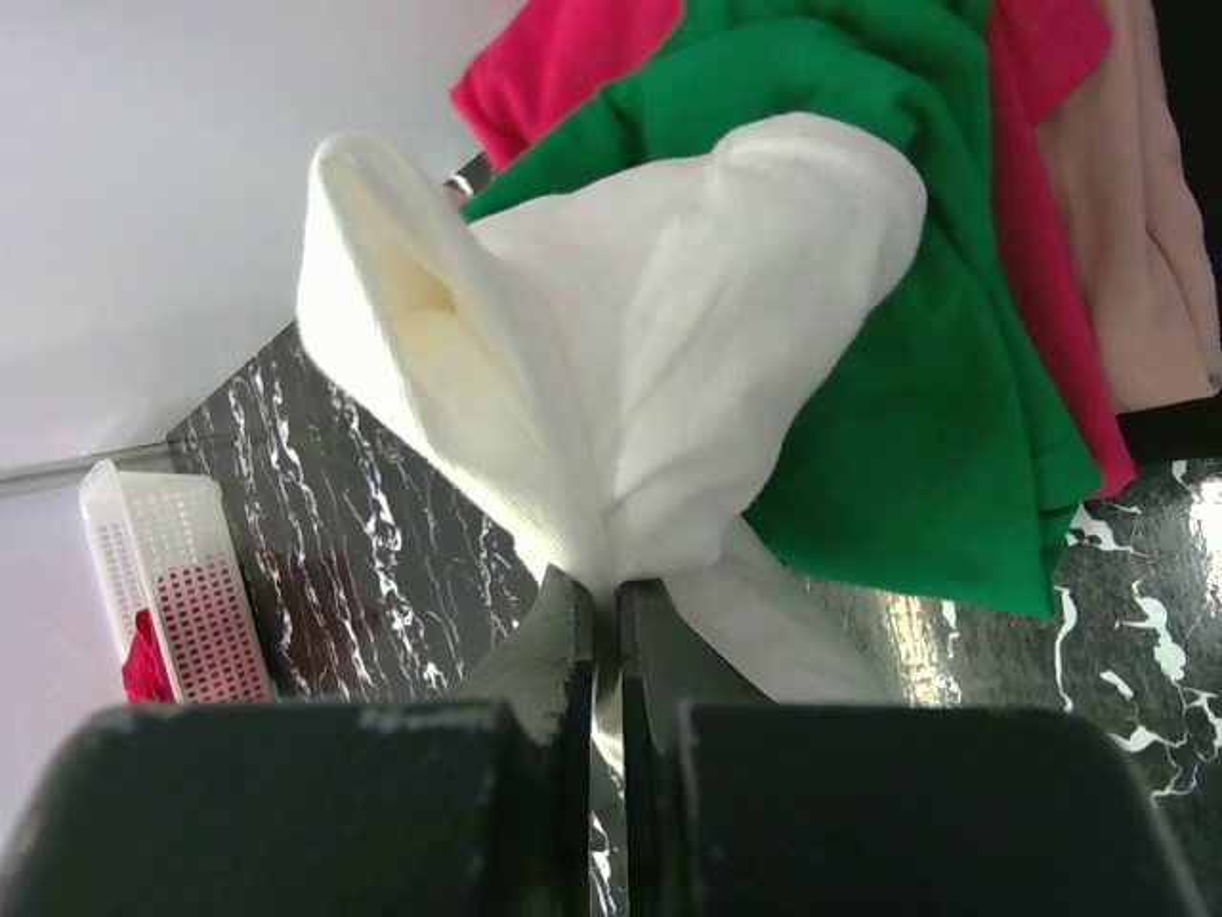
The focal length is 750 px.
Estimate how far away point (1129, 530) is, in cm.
24.7
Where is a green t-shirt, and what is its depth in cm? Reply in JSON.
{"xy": [936, 472], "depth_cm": 22.3}
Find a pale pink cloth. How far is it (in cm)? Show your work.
Pixel: (1110, 144)
Edge pixels: (1094, 73), (1171, 402)
Size in the image = √((1171 - 1094)² + (402 - 73)²) = 338 px
Physical size ≈ 9.1 cm
Depth = focal length · physical size / size in the image = 750 · 9.1 / 338 = 20.2 cm
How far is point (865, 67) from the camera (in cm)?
17.4
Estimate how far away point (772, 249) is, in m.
0.128
